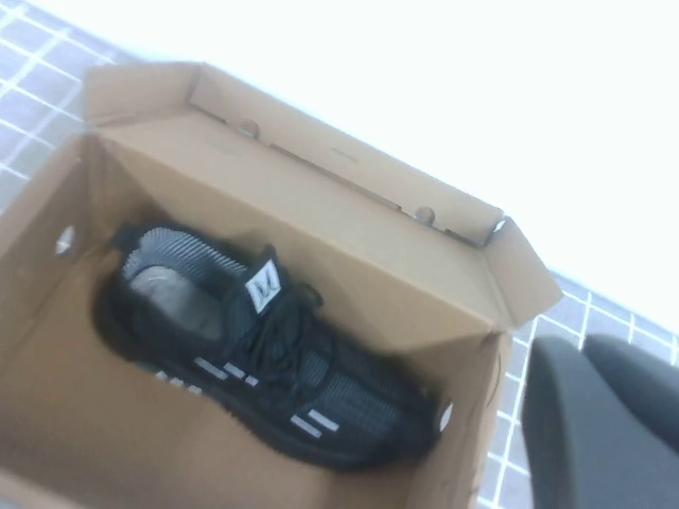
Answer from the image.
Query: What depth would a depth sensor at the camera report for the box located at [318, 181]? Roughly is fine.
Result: 57 cm
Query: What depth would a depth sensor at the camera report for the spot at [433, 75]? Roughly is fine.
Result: 55 cm
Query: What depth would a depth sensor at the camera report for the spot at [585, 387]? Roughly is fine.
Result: 9 cm
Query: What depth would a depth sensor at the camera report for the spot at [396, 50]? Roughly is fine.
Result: 55 cm
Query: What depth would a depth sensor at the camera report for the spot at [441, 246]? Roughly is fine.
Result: 55 cm
